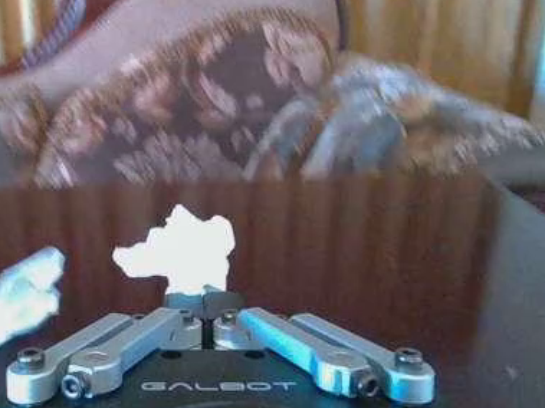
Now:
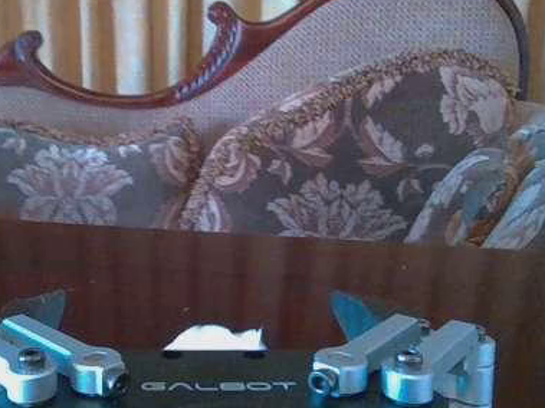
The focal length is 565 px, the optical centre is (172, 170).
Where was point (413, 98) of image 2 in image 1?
[241, 54]
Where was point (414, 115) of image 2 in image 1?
[243, 70]
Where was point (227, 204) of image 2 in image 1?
[76, 166]
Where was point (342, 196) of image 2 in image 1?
[183, 149]
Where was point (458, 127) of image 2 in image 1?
[281, 78]
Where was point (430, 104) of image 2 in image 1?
[256, 59]
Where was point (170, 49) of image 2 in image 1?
[21, 16]
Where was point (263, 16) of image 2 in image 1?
out of view
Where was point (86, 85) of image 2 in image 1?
out of view
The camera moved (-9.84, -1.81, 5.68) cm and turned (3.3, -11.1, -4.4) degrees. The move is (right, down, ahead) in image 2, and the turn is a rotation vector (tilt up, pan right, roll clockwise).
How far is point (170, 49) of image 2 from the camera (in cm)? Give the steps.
In image 1: (21, 16)
Lens distortion: small
With the camera's turn undone = (21, 16) rotated by (-3.3, 11.1, 4.4) degrees = (145, 48)
Shift in x = 145 − 170 = -25 px
Pixels from centre = 145 − 172 = -27 px
Depth = (focal length × move right − pixels from centre × move ahead) / shift = (565 × (-9.84) − (-27) × 5.68) / (-25) = (-5559.6 − (-153.36)) / (-25) = -5406.24 / (-25) = 216.2 cm
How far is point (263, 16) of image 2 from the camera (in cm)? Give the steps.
In image 1: out of view, so can't triangulate
Depth by eye ≈ 201.9 cm
